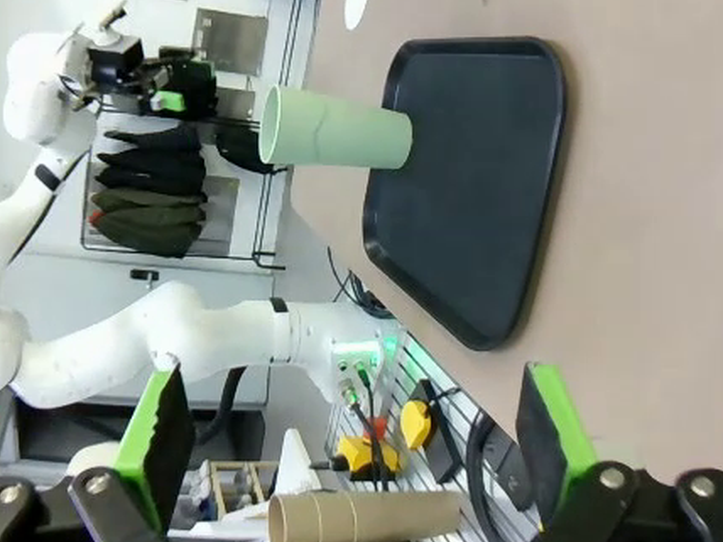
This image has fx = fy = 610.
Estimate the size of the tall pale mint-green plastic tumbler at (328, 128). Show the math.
True size ≈ 17.3 cm
Endpoints: (260, 123), (411, 135)
Size in the image = √((411 - 260)² + (135 - 123)²) = 151 px
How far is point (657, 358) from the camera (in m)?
0.33
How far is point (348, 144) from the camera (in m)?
0.65
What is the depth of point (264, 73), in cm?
429.9
